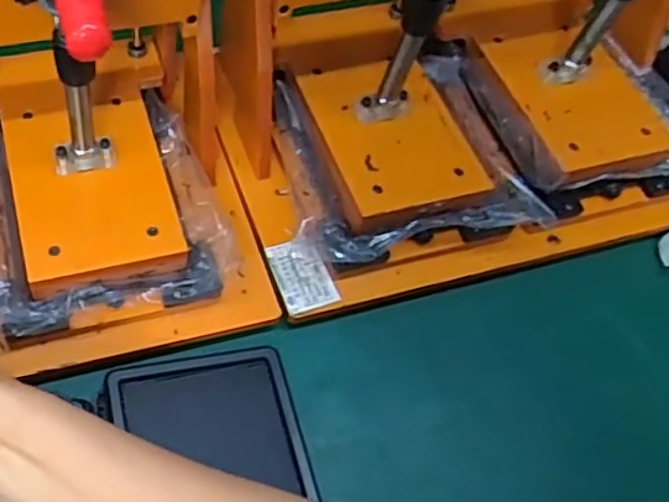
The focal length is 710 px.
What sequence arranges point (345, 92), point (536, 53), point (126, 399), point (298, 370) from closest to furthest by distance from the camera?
point (126, 399) < point (298, 370) < point (345, 92) < point (536, 53)

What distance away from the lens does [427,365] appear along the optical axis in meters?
0.532

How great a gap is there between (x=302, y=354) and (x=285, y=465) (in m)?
0.078

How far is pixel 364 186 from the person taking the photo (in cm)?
50.5

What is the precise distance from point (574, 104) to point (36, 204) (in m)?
0.411

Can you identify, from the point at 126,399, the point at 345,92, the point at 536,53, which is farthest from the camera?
the point at 536,53

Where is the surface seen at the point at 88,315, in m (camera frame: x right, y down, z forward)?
(-0.162, 0.042, 0.446)

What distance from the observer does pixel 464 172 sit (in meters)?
0.532

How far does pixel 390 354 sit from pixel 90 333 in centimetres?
21.0

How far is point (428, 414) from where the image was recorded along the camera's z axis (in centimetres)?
50.0

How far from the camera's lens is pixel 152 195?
462 mm

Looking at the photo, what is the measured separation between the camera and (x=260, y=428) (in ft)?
1.491

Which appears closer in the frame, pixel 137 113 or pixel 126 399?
pixel 126 399

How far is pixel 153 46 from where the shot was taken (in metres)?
0.527

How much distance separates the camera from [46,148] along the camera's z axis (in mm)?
460

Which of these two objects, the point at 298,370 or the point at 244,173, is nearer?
the point at 298,370

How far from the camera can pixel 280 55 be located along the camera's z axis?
0.566 m

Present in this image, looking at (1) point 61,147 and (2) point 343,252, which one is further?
(2) point 343,252

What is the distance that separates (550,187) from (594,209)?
43 mm

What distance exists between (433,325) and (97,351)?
24.7 cm

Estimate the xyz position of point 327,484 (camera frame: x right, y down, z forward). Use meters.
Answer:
(-0.007, 0.144, 0.451)

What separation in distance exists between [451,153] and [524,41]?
0.140 m

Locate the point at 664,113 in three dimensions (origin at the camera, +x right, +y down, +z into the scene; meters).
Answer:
(0.250, -0.109, 0.614)
